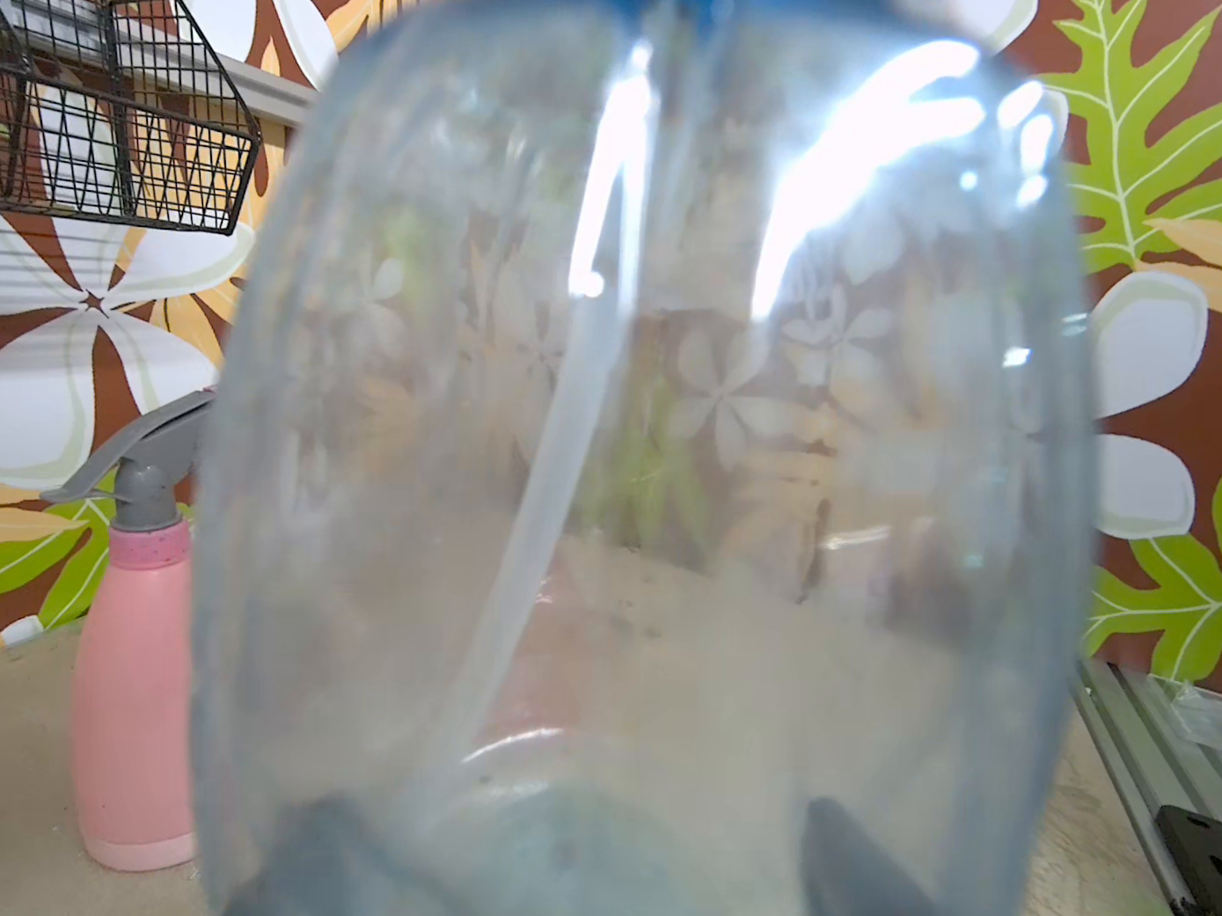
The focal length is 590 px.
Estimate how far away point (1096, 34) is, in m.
0.44
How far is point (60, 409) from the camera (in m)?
0.45
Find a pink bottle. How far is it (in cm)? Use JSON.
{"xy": [129, 730], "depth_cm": 26.3}
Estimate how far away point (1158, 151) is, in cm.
44.1
